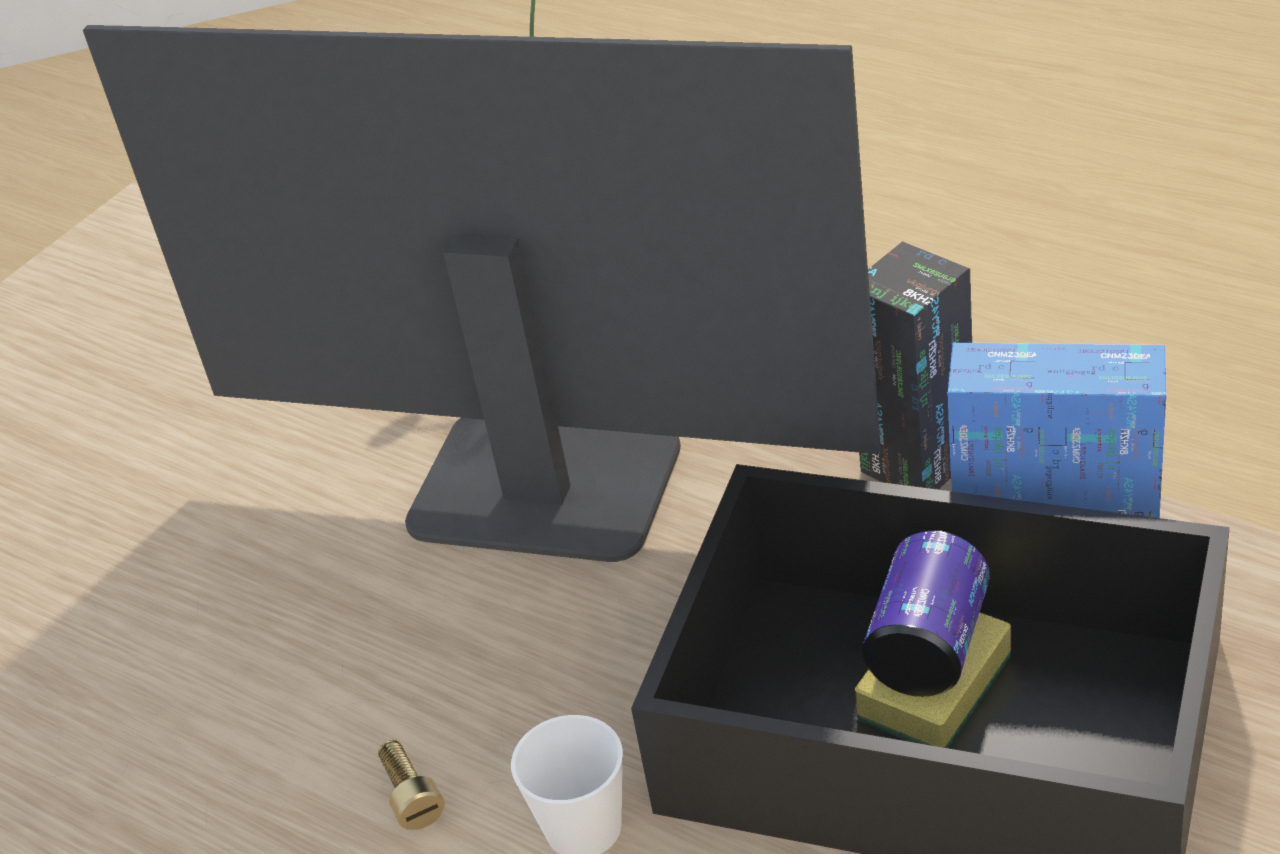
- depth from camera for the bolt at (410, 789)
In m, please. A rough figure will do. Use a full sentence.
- The camera is separated from the bolt at (410, 789) by 1.5 meters.
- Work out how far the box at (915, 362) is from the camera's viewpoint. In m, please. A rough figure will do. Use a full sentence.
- The distance between the lens and the box at (915, 362) is 1.6 meters.
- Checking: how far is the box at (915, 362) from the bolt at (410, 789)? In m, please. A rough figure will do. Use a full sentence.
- In the real scene, the box at (915, 362) and the bolt at (410, 789) are separated by 0.5 meters, point to point.
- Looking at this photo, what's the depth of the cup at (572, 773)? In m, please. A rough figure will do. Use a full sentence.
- The camera sees the cup at (572, 773) at a depth of 1.5 meters.
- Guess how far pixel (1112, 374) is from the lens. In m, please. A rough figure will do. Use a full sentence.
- From the lens, pixel (1112, 374) is about 1.5 meters away.
